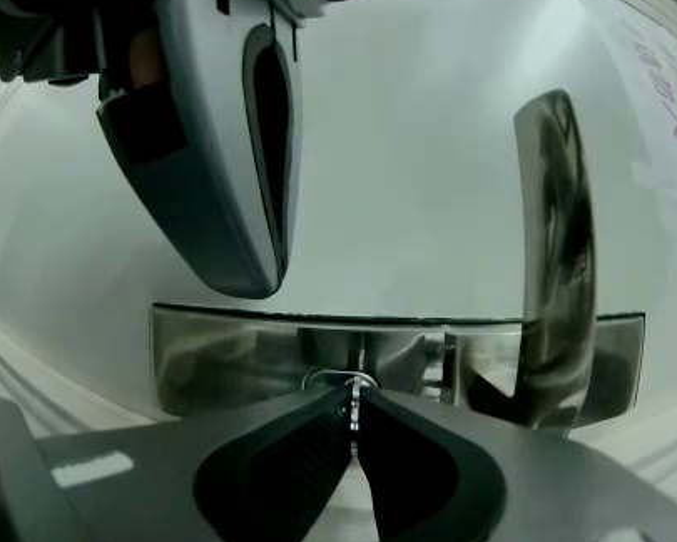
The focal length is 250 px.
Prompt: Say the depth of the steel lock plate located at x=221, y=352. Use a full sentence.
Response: The steel lock plate located at x=221, y=352 is at a depth of 13.5 centimetres.

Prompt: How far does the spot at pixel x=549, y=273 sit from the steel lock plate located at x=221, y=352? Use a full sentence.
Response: The steel lock plate located at x=221, y=352 and the spot at pixel x=549, y=273 sit about 15.7 centimetres from each other.

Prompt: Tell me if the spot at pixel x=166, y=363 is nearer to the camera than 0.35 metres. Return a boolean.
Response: true

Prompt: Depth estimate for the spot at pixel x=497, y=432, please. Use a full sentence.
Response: The depth of the spot at pixel x=497, y=432 is 5.8 centimetres.

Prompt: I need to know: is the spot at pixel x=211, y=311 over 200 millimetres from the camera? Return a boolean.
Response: false

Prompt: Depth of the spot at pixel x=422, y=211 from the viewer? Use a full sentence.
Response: The distance from the camera to the spot at pixel x=422, y=211 is 13.2 centimetres.

